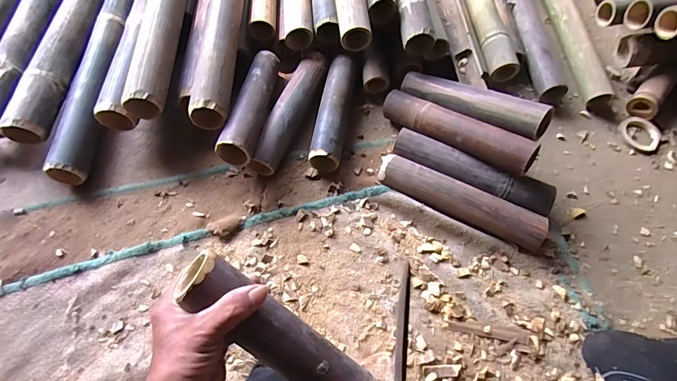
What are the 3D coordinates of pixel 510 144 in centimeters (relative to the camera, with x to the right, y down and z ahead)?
(26.6, -7.2, 57.3)

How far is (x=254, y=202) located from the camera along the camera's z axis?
0.63 metres

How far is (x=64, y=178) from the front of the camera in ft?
2.01

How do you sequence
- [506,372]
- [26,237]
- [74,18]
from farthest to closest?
[74,18] > [26,237] > [506,372]

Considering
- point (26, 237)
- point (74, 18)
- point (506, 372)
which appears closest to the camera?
point (506, 372)

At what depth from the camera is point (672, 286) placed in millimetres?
598

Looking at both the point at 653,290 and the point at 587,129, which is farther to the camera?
the point at 587,129

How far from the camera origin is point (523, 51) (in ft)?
2.52

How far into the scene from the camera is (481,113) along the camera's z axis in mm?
620

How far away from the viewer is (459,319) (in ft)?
1.84

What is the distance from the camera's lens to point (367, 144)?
0.70 metres

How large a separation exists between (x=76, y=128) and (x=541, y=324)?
804mm

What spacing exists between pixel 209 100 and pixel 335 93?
225 mm

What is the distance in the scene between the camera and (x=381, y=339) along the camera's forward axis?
1.792 ft

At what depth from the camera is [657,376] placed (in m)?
0.46

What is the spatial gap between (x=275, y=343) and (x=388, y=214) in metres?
0.32

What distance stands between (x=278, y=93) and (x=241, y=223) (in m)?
0.26

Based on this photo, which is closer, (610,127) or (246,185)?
(246,185)

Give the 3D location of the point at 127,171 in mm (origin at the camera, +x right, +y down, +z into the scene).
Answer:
(-375, -33, 655)

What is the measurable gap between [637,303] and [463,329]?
287mm

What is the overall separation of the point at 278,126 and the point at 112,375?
440 mm

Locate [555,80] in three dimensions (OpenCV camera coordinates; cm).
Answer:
(42.3, -21.5, 72.2)

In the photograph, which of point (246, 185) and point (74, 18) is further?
point (74, 18)
